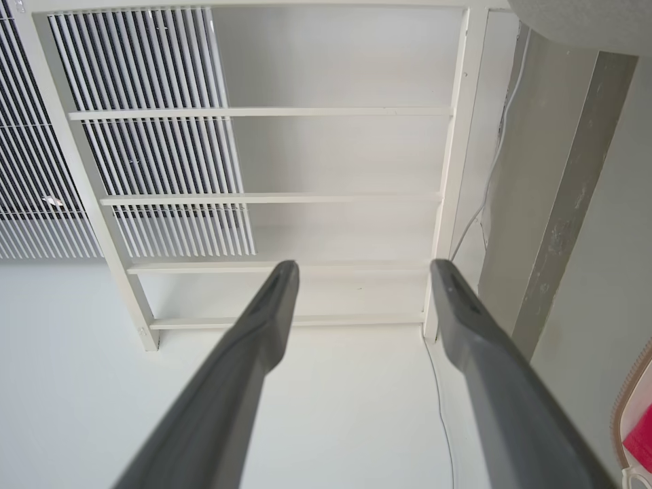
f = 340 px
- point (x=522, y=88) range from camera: 0.70 m.
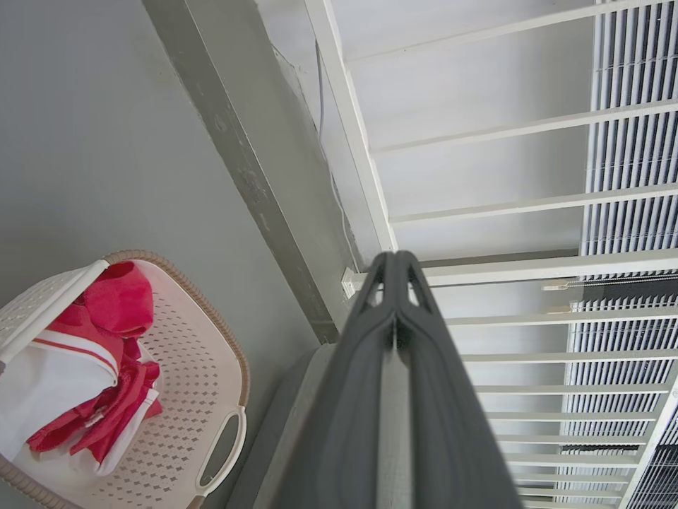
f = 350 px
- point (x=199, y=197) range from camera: 0.64 m.
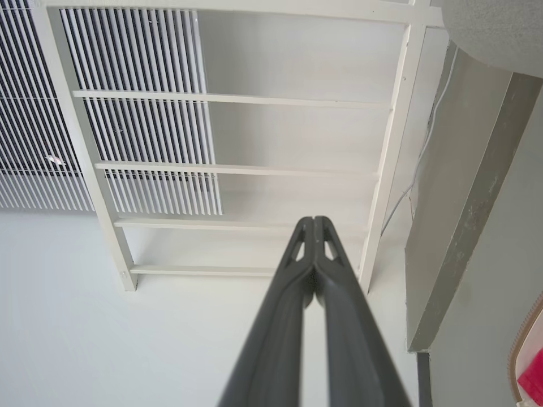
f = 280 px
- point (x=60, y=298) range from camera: 1.02 m.
